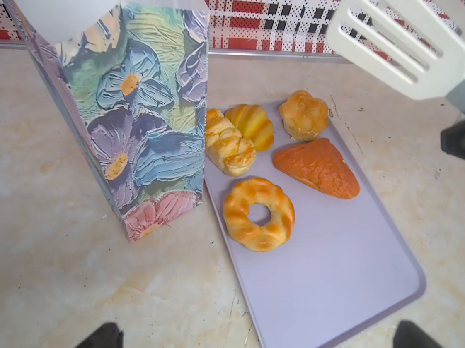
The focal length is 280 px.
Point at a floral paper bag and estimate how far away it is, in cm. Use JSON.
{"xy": [134, 116], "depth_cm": 21.7}
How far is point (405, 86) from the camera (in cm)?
19.4
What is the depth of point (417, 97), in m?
0.195
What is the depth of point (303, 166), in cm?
44.2
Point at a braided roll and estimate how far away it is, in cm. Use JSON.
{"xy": [229, 142], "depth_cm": 41.9}
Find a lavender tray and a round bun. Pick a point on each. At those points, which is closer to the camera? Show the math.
Lavender tray: pixel (326, 271), depth ≈ 39.9 cm
Round bun: pixel (303, 114), depth ≈ 48.2 cm
Depths: 39.9 < 48.2
Closer to the camera: lavender tray
